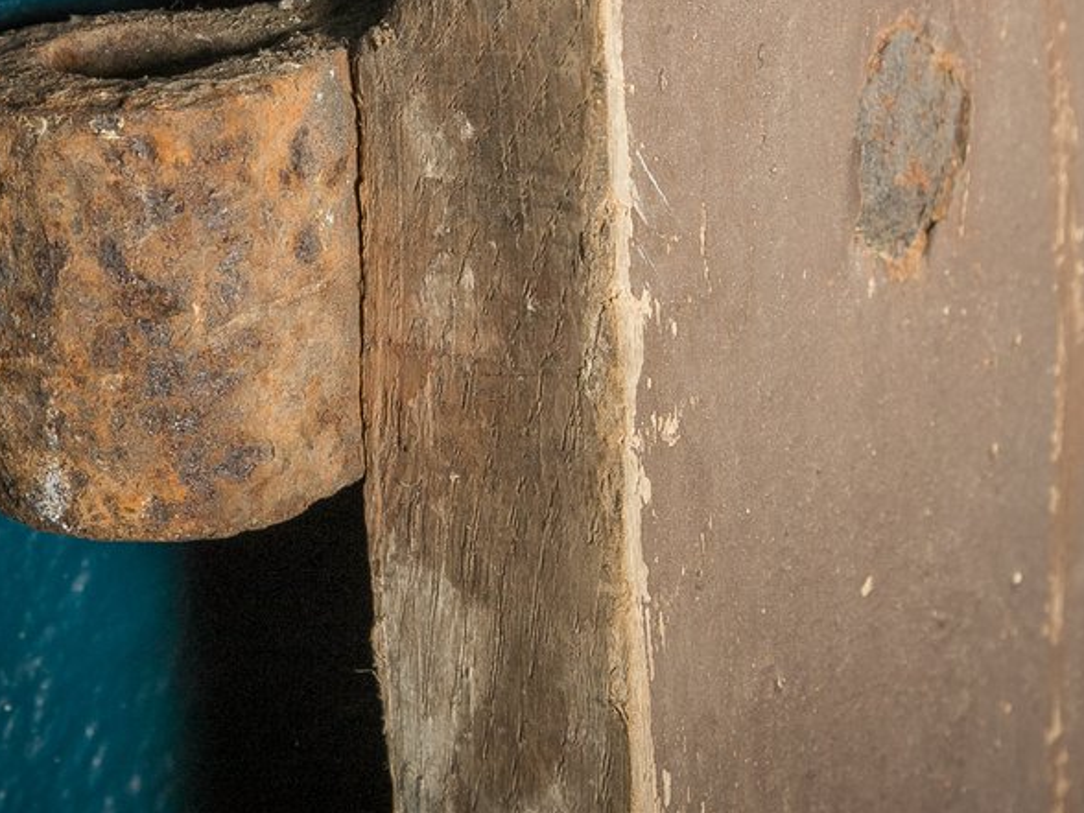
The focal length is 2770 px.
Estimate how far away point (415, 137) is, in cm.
28.8
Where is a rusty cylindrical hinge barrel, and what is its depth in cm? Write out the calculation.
Location: (161, 264)
Edges: (150, 535), (172, 15)
Size in pixels = sqrt((172 - 150)^2 + (535 - 15)^2) = 520 px
True size ≈ 5.4 cm
Distance from the camera = focal length * true size / size in pixels = 2770 * 5.4 / 520 = 28.8 cm
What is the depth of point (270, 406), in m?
0.29
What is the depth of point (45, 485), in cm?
29.2
